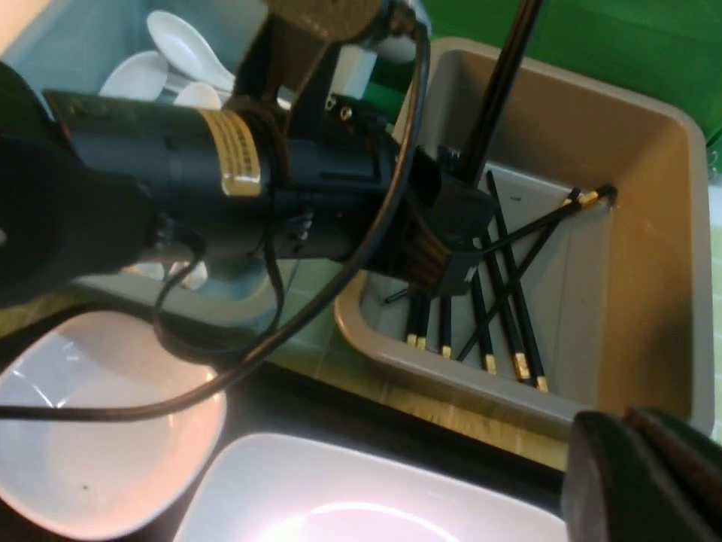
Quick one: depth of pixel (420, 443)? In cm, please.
~44.1 cm
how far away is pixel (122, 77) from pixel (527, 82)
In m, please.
~0.325 m
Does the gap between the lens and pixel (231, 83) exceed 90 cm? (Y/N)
N
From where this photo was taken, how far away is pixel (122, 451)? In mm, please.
~409 mm
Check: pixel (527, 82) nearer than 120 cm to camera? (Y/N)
Y
